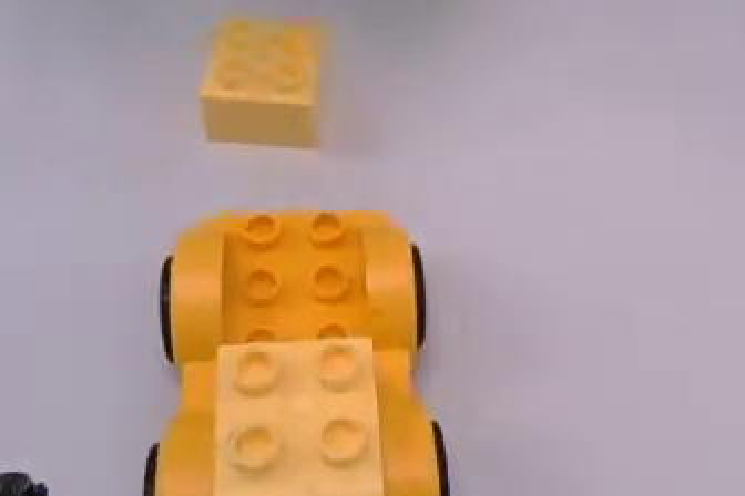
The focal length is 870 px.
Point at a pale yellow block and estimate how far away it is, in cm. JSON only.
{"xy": [300, 483], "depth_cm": 16.2}
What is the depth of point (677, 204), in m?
0.265
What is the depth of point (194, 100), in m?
0.269
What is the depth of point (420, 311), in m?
0.216
